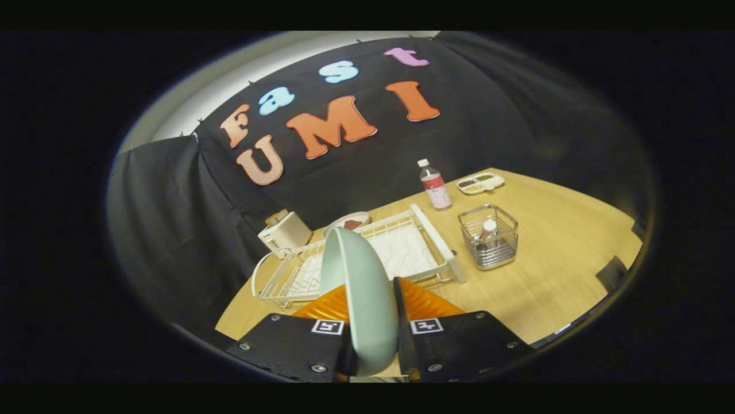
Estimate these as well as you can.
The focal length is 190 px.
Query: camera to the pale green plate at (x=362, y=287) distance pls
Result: ~0.096 m.
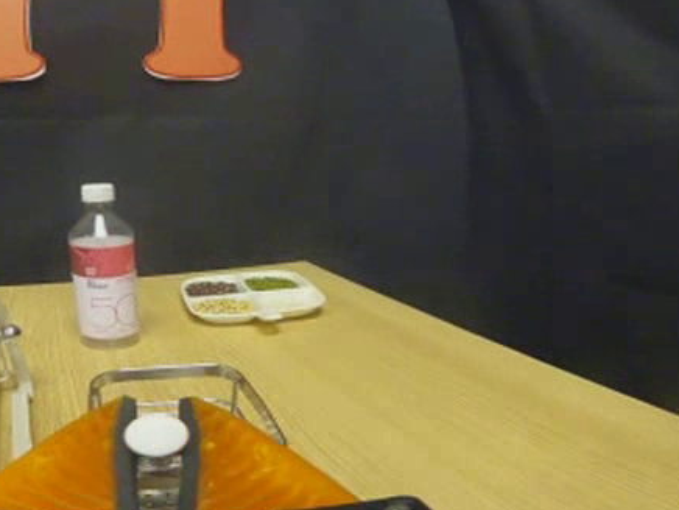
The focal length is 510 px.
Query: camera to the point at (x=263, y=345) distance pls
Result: ~0.481 m.
